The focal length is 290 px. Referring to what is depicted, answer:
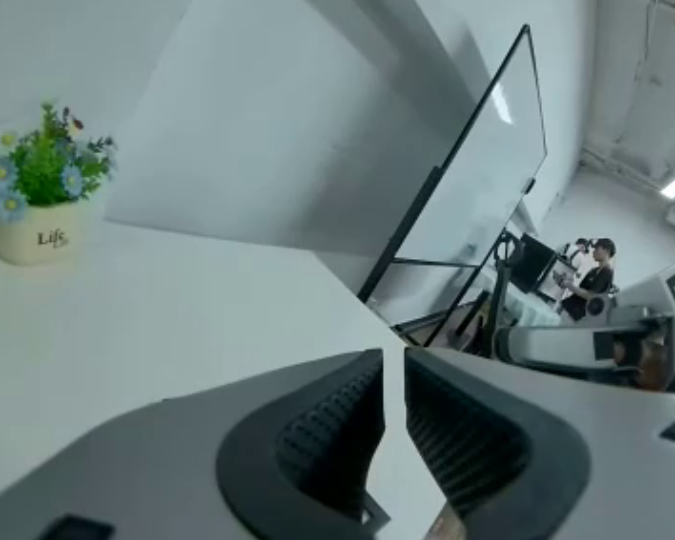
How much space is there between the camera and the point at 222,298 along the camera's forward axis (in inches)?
18.46

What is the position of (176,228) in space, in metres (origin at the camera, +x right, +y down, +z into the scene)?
(-0.427, -0.096, 0.733)

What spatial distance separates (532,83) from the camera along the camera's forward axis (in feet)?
2.65

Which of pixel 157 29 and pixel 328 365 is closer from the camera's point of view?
pixel 328 365

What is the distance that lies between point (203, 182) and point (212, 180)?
0.081 ft

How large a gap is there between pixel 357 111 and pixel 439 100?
1.444 feet

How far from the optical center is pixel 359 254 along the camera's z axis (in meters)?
1.33

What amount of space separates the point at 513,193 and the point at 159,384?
1719 millimetres

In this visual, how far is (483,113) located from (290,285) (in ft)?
2.43

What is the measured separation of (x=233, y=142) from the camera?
673 millimetres

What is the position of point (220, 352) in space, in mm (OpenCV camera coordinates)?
(-153, 108, 379)

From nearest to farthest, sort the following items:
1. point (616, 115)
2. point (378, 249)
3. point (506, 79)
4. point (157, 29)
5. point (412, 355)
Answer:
point (412, 355)
point (157, 29)
point (506, 79)
point (378, 249)
point (616, 115)

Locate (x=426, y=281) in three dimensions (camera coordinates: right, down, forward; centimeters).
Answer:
(65.4, 9.8, 209.7)

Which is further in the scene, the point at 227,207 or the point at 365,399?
the point at 227,207

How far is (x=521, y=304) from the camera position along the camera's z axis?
1996 mm

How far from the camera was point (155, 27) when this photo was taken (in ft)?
0.99

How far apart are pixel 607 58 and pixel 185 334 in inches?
137.05

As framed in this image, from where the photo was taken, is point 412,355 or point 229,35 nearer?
point 412,355

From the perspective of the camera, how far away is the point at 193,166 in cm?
65.6

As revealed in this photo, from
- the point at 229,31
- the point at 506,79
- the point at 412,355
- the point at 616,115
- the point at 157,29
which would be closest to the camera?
the point at 412,355

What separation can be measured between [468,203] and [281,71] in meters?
0.82

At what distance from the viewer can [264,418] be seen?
0.08m

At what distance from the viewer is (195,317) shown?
15.93 inches
